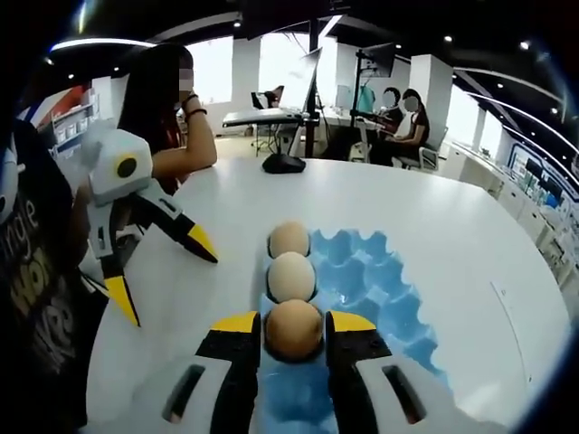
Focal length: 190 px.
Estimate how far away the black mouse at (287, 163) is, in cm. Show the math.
Real span ≈ 10.1 cm
Opposite edges: (262, 163), (305, 163)
Apparent span = 305 - 262 = 43 px
Depth = focal length * real span / apparent span = 190 * 10.1 / 43 = 44.6 cm
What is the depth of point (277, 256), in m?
0.178
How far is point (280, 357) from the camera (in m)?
0.105
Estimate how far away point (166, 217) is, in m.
0.181
